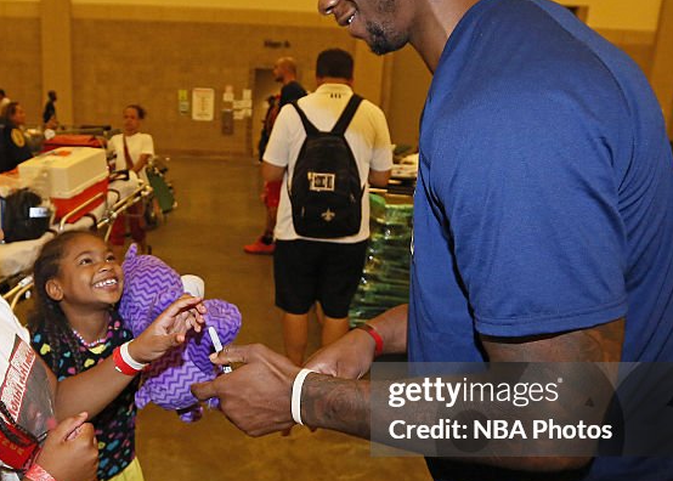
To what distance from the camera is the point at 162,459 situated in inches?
143

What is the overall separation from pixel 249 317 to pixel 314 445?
2090 mm

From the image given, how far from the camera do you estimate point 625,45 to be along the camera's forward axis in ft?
63.4

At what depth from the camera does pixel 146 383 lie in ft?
6.53

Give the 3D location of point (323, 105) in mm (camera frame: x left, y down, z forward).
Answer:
(97, -855, 4217)

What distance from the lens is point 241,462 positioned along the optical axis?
372 centimetres

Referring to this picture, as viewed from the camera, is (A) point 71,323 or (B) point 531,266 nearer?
(B) point 531,266

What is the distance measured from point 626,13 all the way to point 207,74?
11.4m

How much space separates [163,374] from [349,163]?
2.40 metres

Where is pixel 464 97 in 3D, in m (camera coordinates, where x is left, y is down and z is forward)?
(-0.20, -0.23, 1.09)

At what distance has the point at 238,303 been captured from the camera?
6.34 meters

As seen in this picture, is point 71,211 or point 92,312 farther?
point 71,211

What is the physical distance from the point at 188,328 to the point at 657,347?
1.07 m

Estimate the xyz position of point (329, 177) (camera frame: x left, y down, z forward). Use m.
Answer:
(0.06, -0.38, 4.06)

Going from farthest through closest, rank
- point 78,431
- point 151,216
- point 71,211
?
point 151,216, point 71,211, point 78,431

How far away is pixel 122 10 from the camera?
17.0 meters

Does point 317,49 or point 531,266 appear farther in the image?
point 317,49

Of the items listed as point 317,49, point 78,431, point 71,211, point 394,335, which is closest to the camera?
point 78,431

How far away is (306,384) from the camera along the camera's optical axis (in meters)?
1.40

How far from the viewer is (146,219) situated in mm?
8838

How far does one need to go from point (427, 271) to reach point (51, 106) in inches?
567

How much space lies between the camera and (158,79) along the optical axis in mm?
17759

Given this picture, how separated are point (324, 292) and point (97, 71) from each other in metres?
15.3
